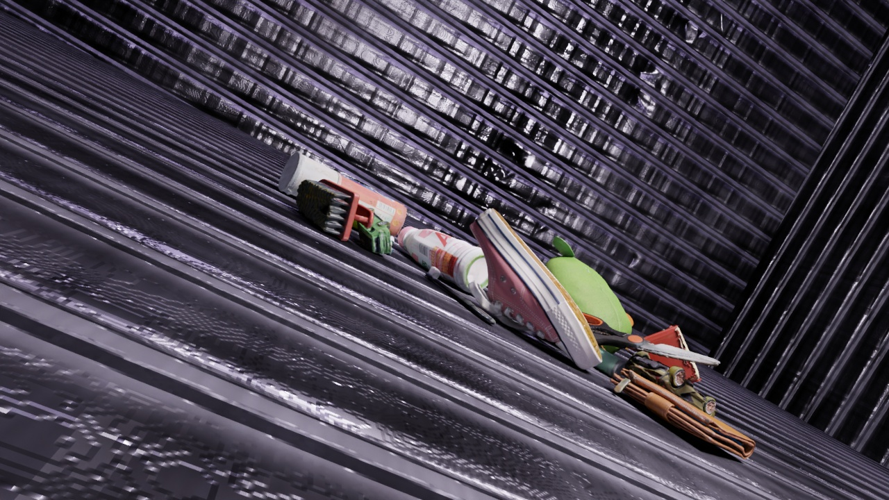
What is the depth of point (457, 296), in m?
0.806
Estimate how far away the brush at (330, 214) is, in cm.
86.4
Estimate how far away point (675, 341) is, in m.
0.925
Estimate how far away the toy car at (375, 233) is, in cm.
88.0
